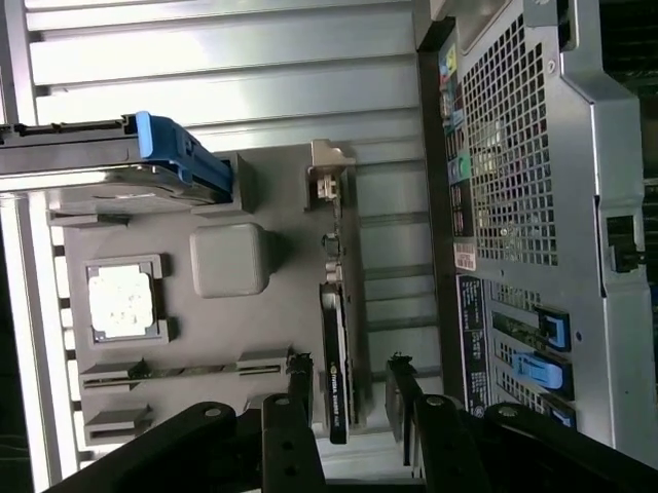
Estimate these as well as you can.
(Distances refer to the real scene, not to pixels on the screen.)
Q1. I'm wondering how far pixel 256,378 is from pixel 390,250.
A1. 13.4cm

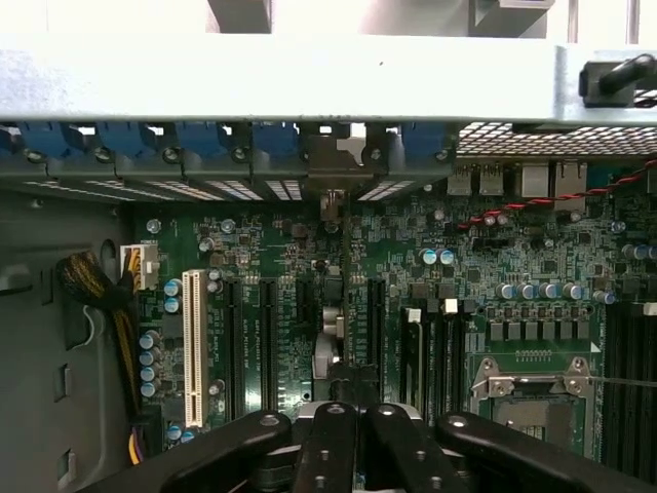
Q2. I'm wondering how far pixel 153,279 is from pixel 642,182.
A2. 28.7cm

